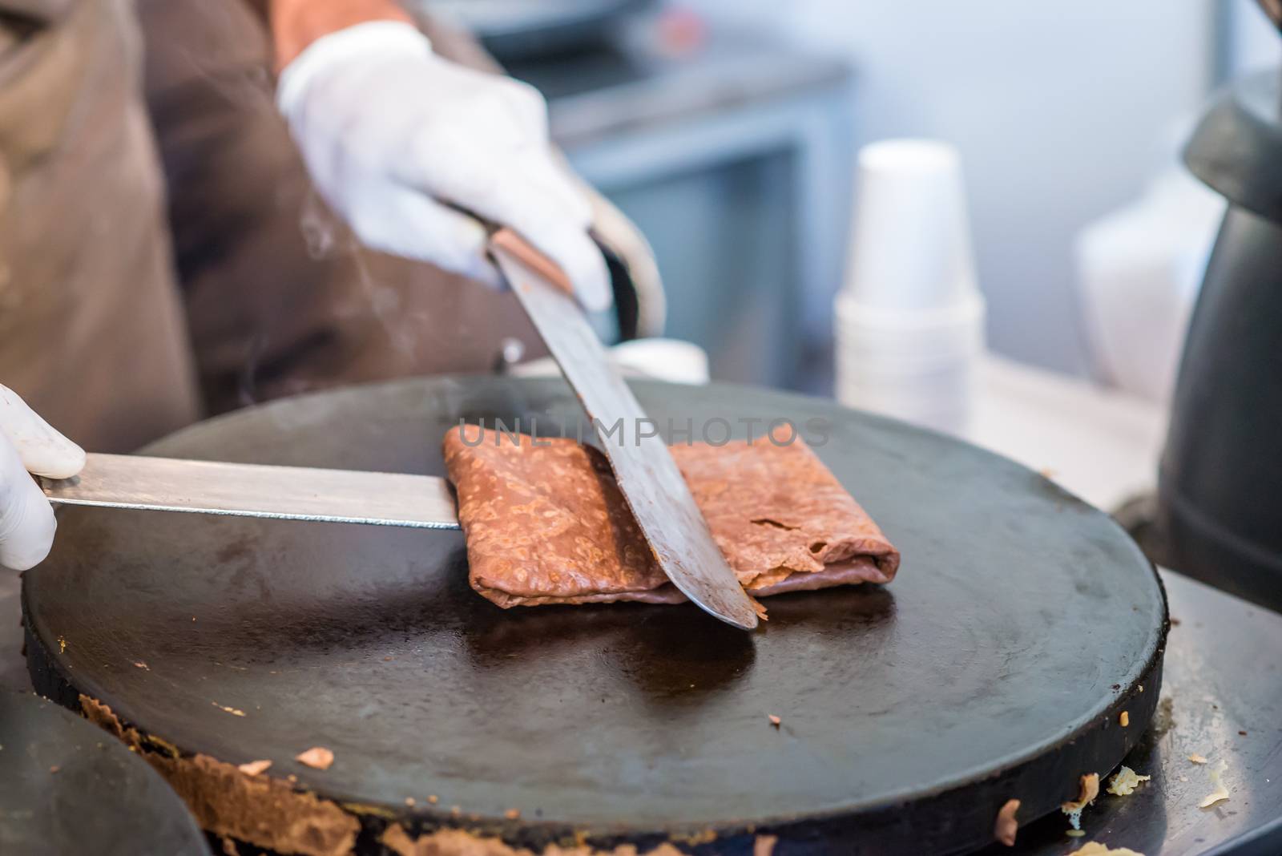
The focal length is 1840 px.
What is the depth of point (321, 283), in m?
1.130
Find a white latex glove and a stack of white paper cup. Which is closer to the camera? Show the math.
White latex glove: pixel (433, 154), depth ≈ 81.4 cm
Stack of white paper cup: pixel (909, 288), depth ≈ 97.6 cm
Depths: 81.4 < 97.6
Closer to the camera: white latex glove
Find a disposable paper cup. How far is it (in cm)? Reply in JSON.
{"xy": [910, 227], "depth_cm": 97.3}
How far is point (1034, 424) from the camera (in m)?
1.136
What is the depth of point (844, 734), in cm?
55.6
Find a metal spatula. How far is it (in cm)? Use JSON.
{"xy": [256, 492], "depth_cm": 61.0}
